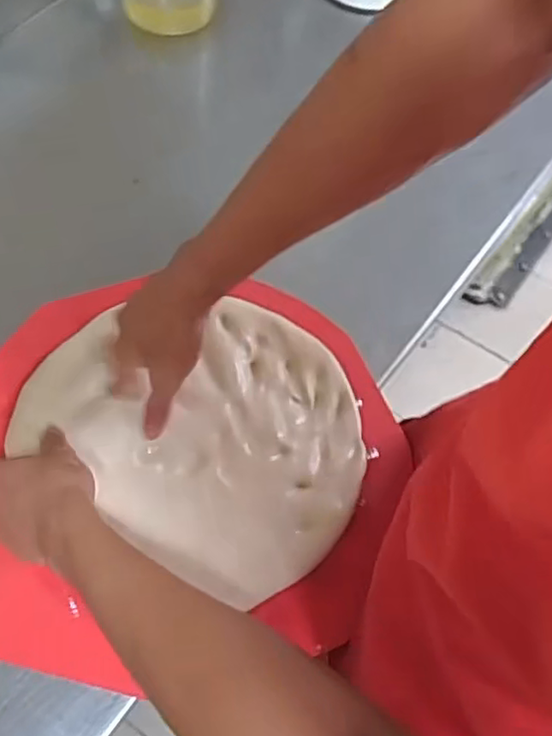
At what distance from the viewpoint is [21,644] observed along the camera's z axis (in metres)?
0.468

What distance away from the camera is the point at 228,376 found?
23.90 inches

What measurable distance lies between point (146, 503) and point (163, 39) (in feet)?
2.214

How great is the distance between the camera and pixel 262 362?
0.629 metres

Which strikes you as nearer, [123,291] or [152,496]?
[152,496]

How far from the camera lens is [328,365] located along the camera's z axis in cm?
64.3

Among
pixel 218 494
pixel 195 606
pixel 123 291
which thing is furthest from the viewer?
pixel 123 291

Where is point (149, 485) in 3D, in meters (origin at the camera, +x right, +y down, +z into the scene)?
(-0.109, 0.103, 0.539)

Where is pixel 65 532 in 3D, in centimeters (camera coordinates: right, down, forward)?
(-13.1, 10.4, 38.3)

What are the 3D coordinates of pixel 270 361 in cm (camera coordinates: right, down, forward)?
(-0.7, -0.3, 63.1)

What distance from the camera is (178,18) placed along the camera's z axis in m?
0.912

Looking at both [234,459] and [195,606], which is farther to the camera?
[234,459]

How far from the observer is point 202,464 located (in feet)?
1.844

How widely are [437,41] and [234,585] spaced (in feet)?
1.264

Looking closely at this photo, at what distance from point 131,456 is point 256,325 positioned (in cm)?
18.6

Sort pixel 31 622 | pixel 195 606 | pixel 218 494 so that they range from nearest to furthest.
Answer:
pixel 195 606, pixel 31 622, pixel 218 494

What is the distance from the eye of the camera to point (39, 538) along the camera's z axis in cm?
40.9

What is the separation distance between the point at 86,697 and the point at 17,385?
0.943 feet

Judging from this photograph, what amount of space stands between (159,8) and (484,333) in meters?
1.194

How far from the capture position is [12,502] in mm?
429

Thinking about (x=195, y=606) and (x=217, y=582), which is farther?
(x=217, y=582)

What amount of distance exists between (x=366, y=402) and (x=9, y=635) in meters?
0.398

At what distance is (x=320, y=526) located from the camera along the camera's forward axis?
55.4 centimetres
